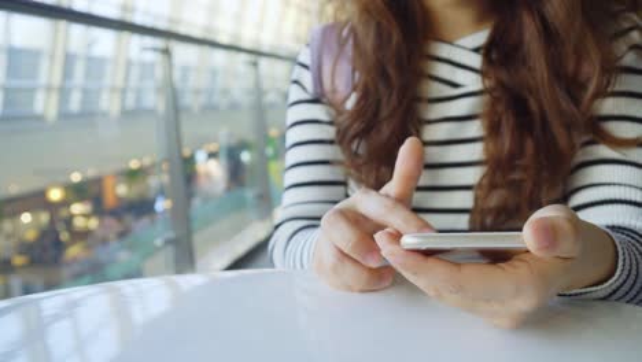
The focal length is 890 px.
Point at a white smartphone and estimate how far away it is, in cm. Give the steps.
Location: (464, 242)
Endpoints: (401, 242), (523, 242)
Apparent size = 523 − 401 = 122 px
Actual size ≈ 10.5 cm
Distance = focal length × actual size ÷ apparent size = 890 × 10.5 ÷ 122 = 76.6 cm
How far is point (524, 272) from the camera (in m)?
0.833
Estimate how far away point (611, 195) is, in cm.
115.2
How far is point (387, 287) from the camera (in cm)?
93.3
